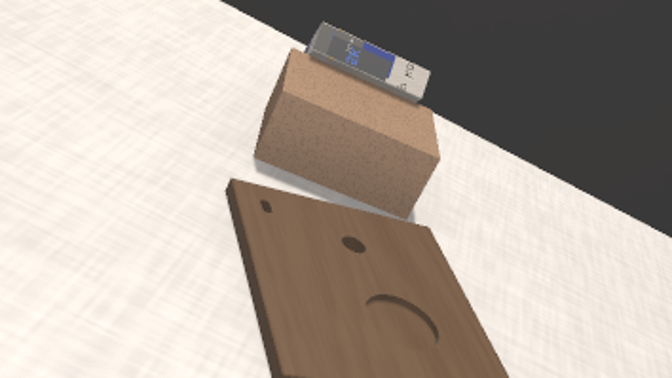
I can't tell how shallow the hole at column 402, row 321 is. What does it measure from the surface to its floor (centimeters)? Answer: 0.3
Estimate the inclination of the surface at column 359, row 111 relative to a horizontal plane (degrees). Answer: 0
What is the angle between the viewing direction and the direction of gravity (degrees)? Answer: 64
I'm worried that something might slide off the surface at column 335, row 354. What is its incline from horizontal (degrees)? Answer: 0
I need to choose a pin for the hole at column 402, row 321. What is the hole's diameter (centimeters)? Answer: 3.6
